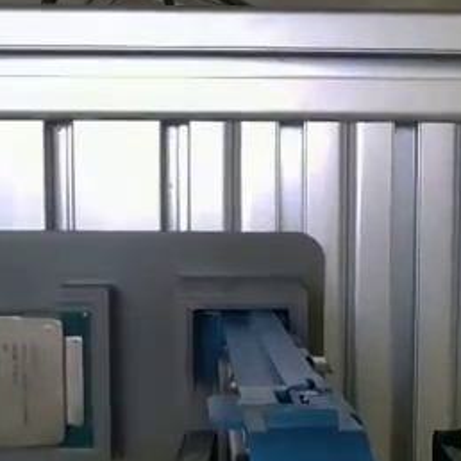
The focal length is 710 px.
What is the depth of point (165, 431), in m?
0.24
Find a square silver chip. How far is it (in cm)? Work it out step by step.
Pixel: (6, 395)
Edges: (4, 317), (4, 447)
Size in the image = 447 - 317 = 130 px
True size ~ 4.3 cm
Distance from the camera = focal length * true size / size in the image = 710 * 4.3 / 130 = 23.5 cm
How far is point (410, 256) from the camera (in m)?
0.25
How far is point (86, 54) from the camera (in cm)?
24.2
